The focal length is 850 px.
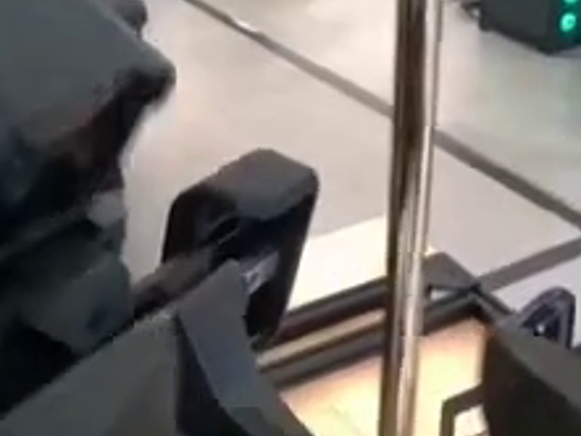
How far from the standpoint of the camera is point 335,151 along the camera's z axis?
2997 mm

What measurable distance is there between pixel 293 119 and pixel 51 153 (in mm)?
3104

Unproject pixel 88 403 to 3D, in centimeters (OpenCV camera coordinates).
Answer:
(-1.9, 1.7, 8.0)

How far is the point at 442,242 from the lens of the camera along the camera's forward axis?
8.114 ft

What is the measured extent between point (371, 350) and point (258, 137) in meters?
2.423

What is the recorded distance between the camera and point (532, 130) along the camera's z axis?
3.045m

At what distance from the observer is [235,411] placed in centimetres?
16.4

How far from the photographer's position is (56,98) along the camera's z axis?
0.499 feet

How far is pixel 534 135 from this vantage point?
3.002 m

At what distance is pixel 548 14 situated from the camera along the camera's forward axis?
3601mm

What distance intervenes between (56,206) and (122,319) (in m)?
0.026

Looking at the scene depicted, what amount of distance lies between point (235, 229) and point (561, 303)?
1.931ft

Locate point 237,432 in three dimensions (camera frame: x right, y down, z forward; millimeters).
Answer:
(-10, 41, 164)

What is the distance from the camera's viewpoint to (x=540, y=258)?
2359 mm

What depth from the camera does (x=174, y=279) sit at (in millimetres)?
186

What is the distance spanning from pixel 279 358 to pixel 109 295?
0.562 meters

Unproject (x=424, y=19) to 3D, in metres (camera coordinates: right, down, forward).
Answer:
(0.019, -0.028, 0.121)
